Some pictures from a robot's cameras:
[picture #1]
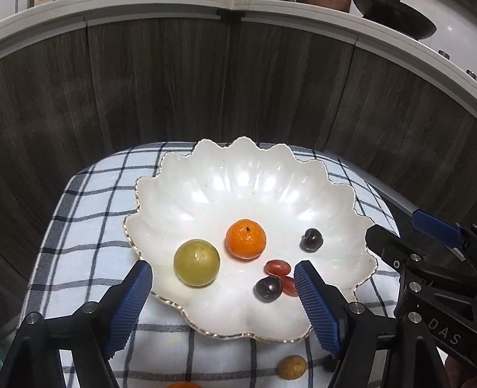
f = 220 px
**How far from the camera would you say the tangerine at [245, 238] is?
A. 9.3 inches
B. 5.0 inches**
A

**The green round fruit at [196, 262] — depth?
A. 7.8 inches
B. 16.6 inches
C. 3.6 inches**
A

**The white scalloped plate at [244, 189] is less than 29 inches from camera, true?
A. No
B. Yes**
B

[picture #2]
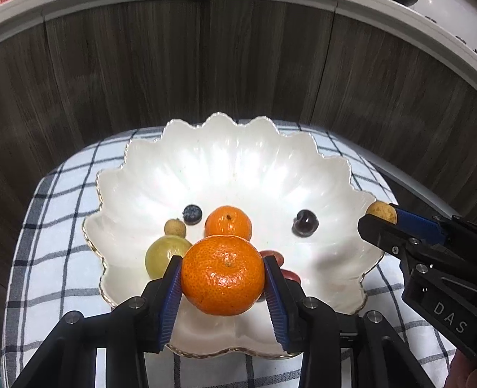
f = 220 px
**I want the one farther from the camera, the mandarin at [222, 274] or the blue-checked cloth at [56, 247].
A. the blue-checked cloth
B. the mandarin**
A

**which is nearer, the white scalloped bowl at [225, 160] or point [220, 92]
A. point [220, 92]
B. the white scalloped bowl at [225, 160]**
B

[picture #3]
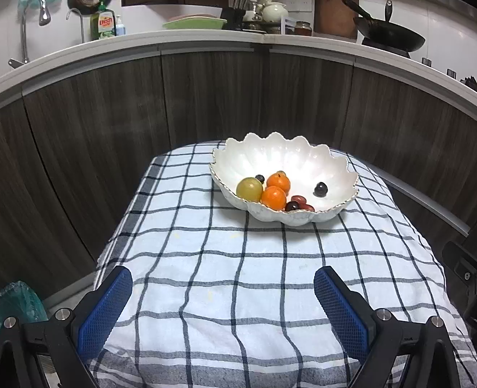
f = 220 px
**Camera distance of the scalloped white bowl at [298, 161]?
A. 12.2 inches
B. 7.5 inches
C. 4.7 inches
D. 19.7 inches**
D

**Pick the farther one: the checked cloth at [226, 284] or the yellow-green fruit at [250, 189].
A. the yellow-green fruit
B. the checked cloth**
A

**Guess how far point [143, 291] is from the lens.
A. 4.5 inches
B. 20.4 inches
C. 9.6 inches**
C

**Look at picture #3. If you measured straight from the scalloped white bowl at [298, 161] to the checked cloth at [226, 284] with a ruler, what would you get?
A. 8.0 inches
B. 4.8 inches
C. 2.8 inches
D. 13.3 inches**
D

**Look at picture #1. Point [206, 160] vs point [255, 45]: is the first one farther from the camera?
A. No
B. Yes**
A

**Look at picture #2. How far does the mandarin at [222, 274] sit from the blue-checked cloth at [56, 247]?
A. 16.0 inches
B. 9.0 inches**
B

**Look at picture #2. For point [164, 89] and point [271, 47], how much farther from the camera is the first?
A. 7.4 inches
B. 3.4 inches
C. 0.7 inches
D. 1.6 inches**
B

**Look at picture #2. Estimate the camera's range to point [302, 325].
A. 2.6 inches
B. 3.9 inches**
A

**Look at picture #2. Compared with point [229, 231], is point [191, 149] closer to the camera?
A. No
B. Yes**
A

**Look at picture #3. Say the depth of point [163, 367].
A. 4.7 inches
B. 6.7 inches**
B

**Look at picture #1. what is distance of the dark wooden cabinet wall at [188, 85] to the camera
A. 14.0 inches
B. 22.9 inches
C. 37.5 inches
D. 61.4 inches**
B

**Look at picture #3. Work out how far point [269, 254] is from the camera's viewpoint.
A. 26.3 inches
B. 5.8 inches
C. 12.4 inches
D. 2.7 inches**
C

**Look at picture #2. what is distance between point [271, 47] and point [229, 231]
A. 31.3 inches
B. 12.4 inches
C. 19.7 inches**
C

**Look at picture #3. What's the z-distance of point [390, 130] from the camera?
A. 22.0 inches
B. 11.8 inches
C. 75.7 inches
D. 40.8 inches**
A

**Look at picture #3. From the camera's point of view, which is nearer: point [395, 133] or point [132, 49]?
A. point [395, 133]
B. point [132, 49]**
B

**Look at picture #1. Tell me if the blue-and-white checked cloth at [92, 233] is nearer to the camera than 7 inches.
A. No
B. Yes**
A

